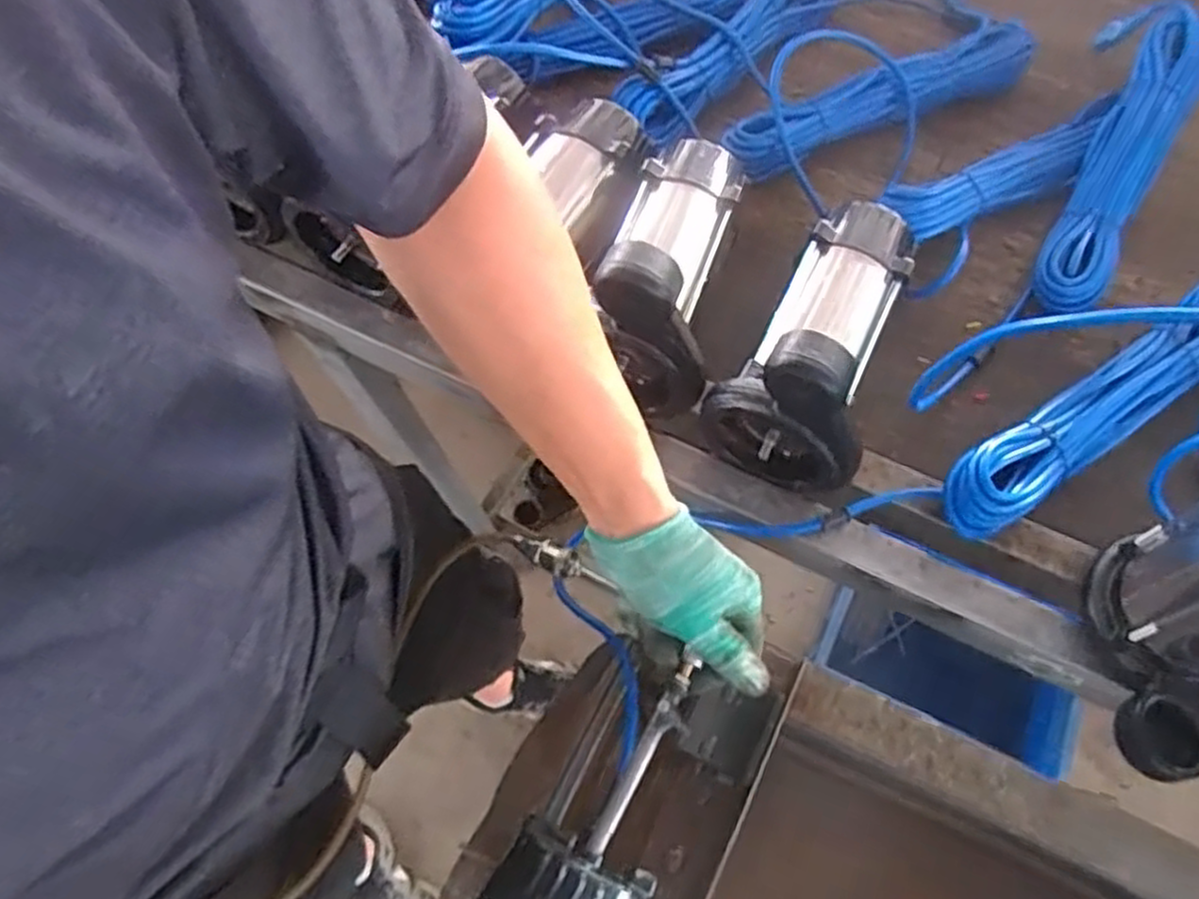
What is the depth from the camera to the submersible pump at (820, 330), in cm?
58.4
